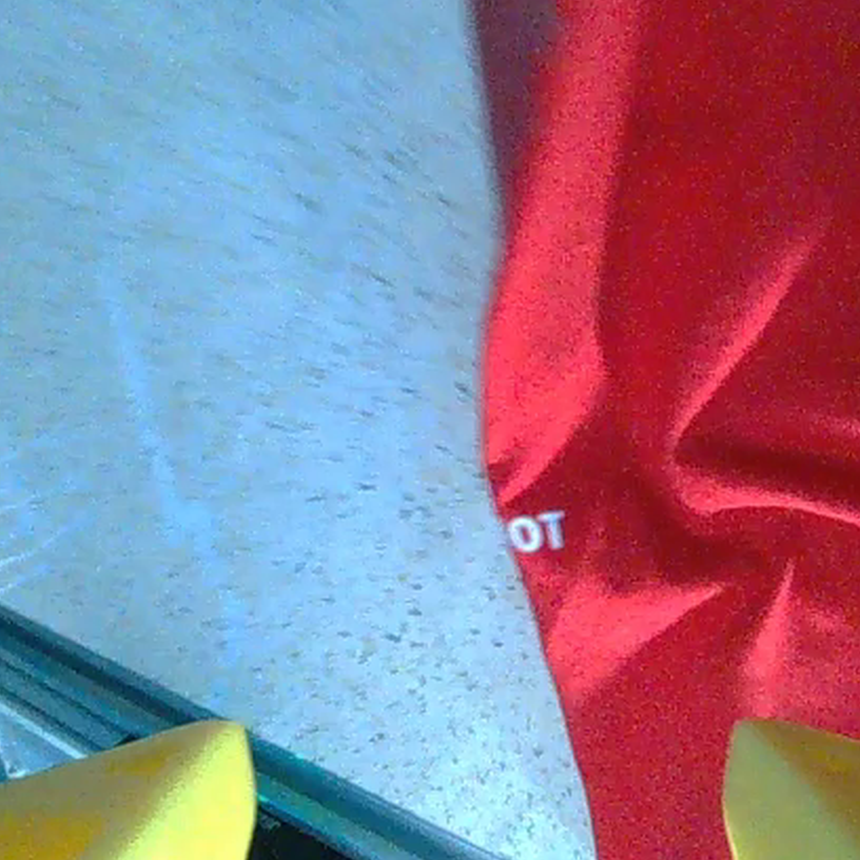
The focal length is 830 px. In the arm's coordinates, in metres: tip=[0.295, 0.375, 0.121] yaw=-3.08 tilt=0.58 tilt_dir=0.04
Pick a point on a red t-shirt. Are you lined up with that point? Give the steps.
Red t-shirt: at (816, 346)
Spot straight below the gripper: (756, 440)
Gap right in the picture ≈ 0.009 m
Gap up in the picture ≈ 0.021 m
Picture right, in the arm's axes = (cos(yaw), sin(yaw)) = (cos(-3.08), sin(-3.08)) = (-0.998, -0.062)
Picture up, in the arm's axes = (-sin(yaw), cos(yaw)) = (0.062, -0.998)
Move = gap right × picture right + gap up × picture up = 0.009 × (-0.998, -0.062) + 0.021 × (0.062, -0.998) = (-0.008, -0.022) m
Goal = tip + move = (0.295, 0.375) + (-0.008, -0.022) = (0.287, 0.353) m
Length of the move = √((-0.008)² + (-0.022)²) = 0.023 m
Lined up (within 0.02 m)? 0.023 ≥ 0.02, so no
